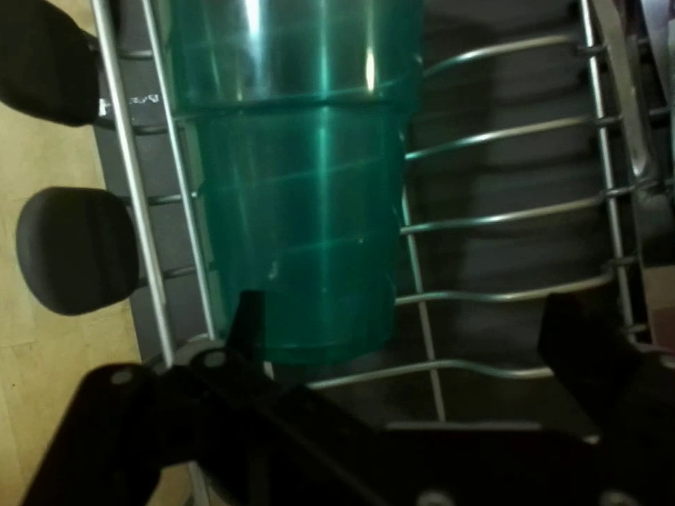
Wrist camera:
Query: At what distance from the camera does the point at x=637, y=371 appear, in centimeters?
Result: Close to 12.0 cm.
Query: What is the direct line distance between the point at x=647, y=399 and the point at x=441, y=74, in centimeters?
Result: It comes to 17.2 cm.
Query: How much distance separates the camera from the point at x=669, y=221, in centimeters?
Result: About 23.5 cm from the camera.
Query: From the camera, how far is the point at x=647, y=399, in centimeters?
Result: It's roughly 10.0 cm from the lens.
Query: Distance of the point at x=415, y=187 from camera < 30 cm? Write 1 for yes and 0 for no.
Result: 1
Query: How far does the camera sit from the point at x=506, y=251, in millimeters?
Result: The camera is 254 mm from the point at x=506, y=251.
